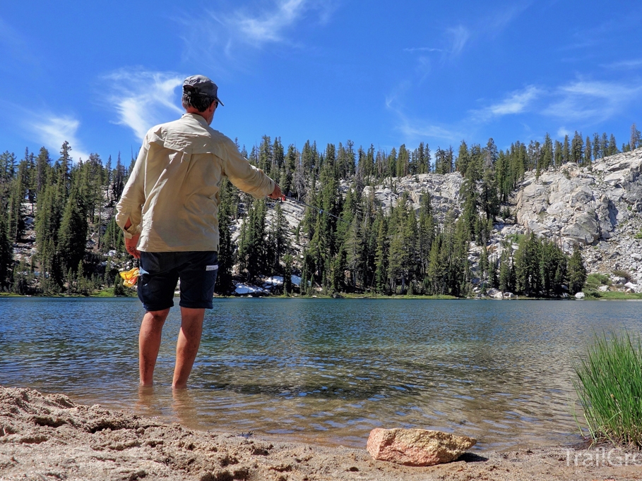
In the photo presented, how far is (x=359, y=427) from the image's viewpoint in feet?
13.4

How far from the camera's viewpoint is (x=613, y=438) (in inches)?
141

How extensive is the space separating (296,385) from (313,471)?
10.2 feet

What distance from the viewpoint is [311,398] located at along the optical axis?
507cm

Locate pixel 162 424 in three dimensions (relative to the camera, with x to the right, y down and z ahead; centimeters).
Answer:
(-124, 144, 353)

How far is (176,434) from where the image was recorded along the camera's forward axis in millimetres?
3242

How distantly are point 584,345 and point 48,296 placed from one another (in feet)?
248

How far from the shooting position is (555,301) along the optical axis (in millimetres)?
76507

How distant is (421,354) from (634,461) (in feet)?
20.5

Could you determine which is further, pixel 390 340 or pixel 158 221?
pixel 390 340

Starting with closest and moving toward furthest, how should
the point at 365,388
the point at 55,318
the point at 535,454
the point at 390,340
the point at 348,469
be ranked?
the point at 348,469, the point at 535,454, the point at 365,388, the point at 390,340, the point at 55,318

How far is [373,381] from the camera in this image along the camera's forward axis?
623cm

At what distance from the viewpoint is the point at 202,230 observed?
4.06m

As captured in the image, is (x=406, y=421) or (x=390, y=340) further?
(x=390, y=340)

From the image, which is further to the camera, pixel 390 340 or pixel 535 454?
pixel 390 340

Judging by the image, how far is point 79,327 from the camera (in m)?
14.6

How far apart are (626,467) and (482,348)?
793 centimetres

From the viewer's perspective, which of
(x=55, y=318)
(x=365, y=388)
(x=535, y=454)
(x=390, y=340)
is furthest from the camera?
(x=55, y=318)

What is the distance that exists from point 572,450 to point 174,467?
118 inches

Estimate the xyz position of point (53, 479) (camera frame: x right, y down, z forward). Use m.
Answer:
(-1.13, 1.02, 1.93)

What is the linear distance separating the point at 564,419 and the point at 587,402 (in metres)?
0.36

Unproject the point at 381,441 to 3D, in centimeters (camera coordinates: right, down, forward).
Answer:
(43, 142, 314)

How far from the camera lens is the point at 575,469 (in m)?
2.93
